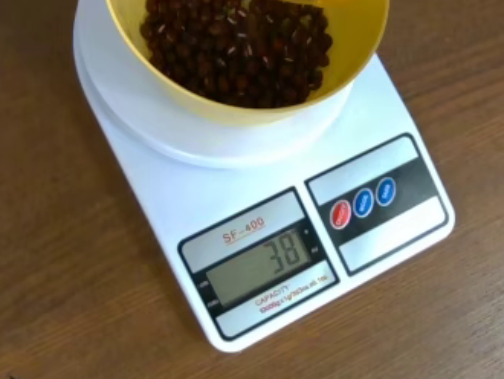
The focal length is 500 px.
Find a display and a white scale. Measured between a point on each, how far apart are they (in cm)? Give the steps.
Display: at (275, 259), depth ≈ 25.5 cm
White scale: at (292, 205), depth ≈ 25.8 cm
Difference in the image plane ≈ 2.9 cm
Depth difference = 25.8 − 25.5 = 0.3 cm
Straight-line distance = √(difference in the image plane² + depth difference²) = √(2.9² + 0.3²) = 2.9 cm
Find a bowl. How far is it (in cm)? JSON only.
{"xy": [356, 17], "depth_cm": 23.1}
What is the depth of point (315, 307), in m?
0.258
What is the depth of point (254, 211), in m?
0.253
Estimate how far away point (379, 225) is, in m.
0.267
